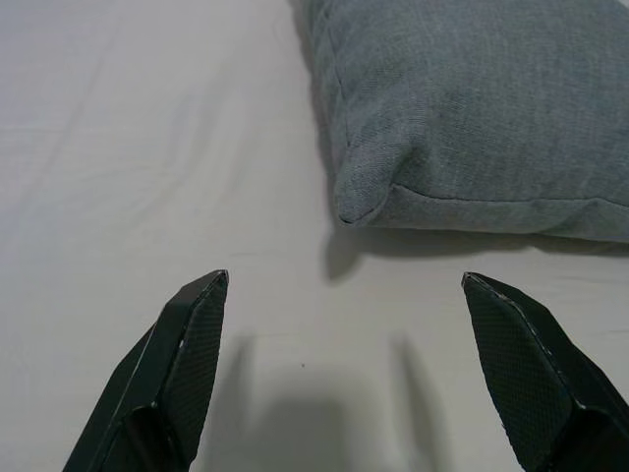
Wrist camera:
Distance from camera: which is greater, the spot at pixel (297, 150) or the spot at pixel (464, 86)?
=> the spot at pixel (297, 150)
distance camera the spot at pixel (95, 100)
I need it in mm.
=> 324 millimeters
For this image, determine the depth of the spot at pixel (517, 22). I need it in mm.
=> 172 millimeters
How far away from the viewer does the spot at pixel (412, 414) sit in mm?
=> 162 millimeters
